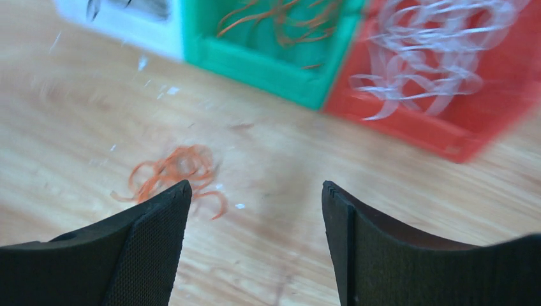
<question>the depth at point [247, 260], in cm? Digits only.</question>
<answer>24.6</answer>
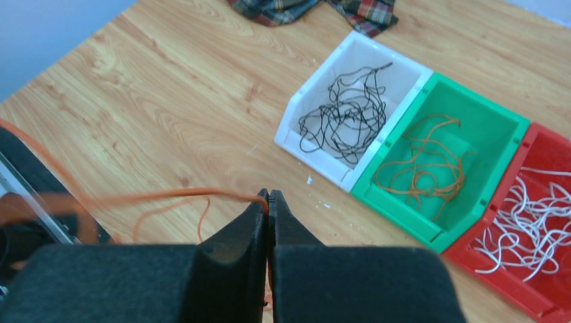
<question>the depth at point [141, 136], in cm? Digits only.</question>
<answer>43.6</answer>
